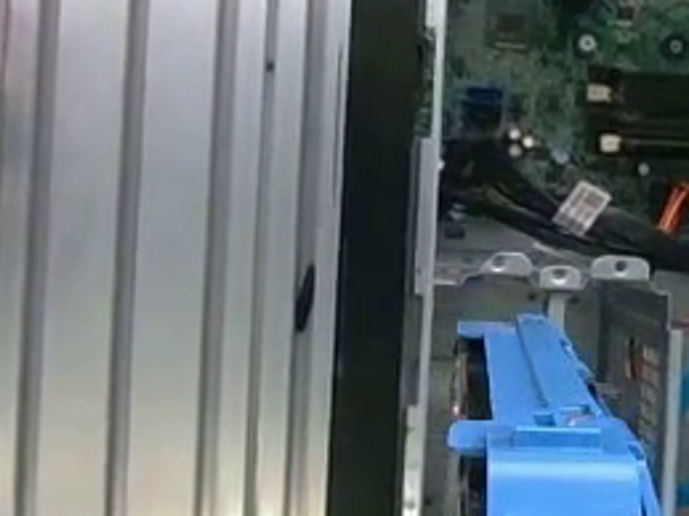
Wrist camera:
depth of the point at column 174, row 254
About 48.2 centimeters.
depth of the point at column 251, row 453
About 48.2 centimeters.
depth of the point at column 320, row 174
About 47.6 centimeters.
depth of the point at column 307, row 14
About 47.5 centimeters.
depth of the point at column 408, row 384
About 29.9 centimeters.
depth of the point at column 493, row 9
About 44.5 centimeters.
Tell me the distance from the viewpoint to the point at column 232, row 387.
About 48.0 centimeters.
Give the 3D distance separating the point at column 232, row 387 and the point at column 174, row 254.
About 6.4 centimeters.
